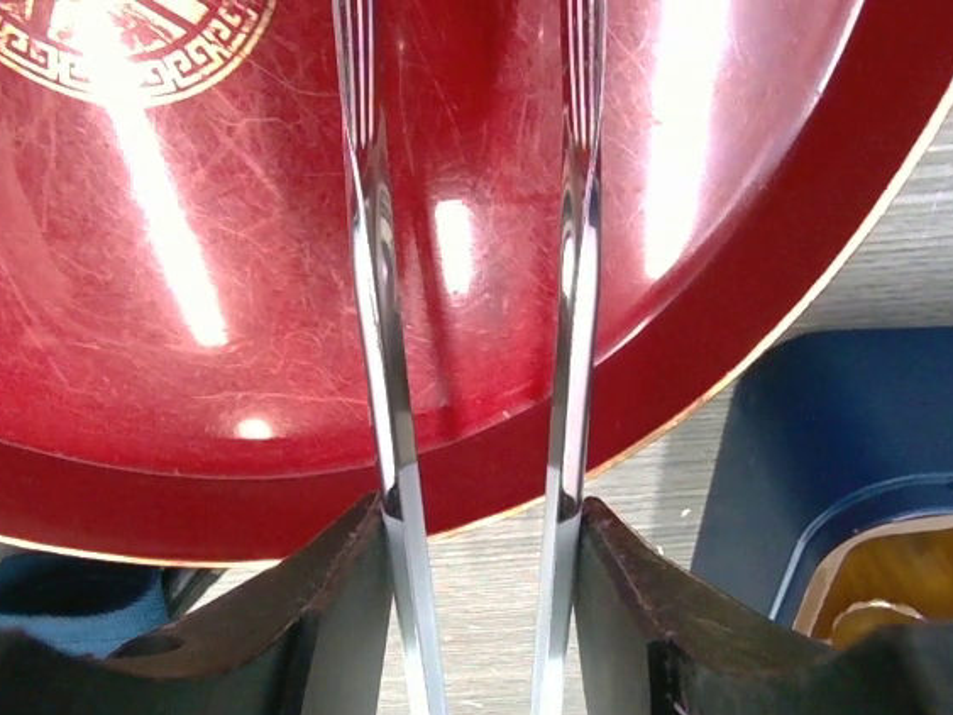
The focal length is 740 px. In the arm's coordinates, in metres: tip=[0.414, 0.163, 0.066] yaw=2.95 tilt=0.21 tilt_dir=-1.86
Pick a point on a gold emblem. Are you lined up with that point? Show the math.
Gold emblem: at (187, 38)
Where the gripper would land: (477, 365)
Gap right in the picture ≈ -0.054 m
Gap up in the picture ≈ 0.078 m
Picture right, in the arm's axes = (cos(yaw), sin(yaw)) = (cos(2.95), sin(2.95)) = (-0.982, 0.190)
Picture up, in the arm's axes = (-sin(yaw), cos(yaw)) = (-0.190, -0.982)
Move = gap right * picture right + gap up * picture up = -0.054 * (-0.982, 0.190) + 0.078 * (-0.190, -0.982) = (0.038, -0.087) m
Goal = tip + move = (0.414, 0.163) + (0.038, -0.087) = (0.452, 0.076) m
Distance to move = sqrt(0.038^2 + (-0.087)^2) = 0.095 m
Lined up (within 0.02 m)? 0.095 >= 0.02, so no
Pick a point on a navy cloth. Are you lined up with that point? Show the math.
Navy cloth: at (82, 602)
Where the gripper would land: (477, 365)
Gap right in the picture ≈ -0.125 m
Gap up in the picture ≈ -0.080 m
Picture right, in the arm's axes = (cos(yaw), sin(yaw)) = (cos(2.95), sin(2.95)) = (-0.982, 0.190)
Picture up, in the arm's axes = (-sin(yaw), cos(yaw)) = (-0.190, -0.982)
Move = gap right * picture right + gap up * picture up = -0.125 * (-0.982, 0.190) + (-0.080) * (-0.190, -0.982) = (0.138, 0.055) m
Goal = tip + move = (0.414, 0.163) + (0.138, 0.055) = (0.552, 0.218) m
Distance to move = sqrt(0.138^2 + 0.055^2) = 0.149 m
Lined up (within 0.02 m)? 0.149 >= 0.02, so no
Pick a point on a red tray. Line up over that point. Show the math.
Red tray: at (77, 356)
Where the gripper would land: (477, 365)
Gap right in the picture ≈ -0.102 m
Gap up in the picture ≈ 0.004 m
Picture right, in the arm's axes = (cos(yaw), sin(yaw)) = (cos(2.95), sin(2.95)) = (-0.982, 0.190)
Picture up, in the arm's axes = (-sin(yaw), cos(yaw)) = (-0.190, -0.982)
Move = gap right * picture right + gap up * picture up = -0.102 * (-0.982, 0.190) + 0.004 * (-0.190, -0.982) = (0.099, -0.023) m
Goal = tip + move = (0.414, 0.163) + (0.099, -0.023) = (0.513, 0.140) m
Distance to move = sqrt(0.099^2 + (-0.023)^2) = 0.102 m
Lined up already (within 0.02 m)? 0.102 >= 0.02, so no
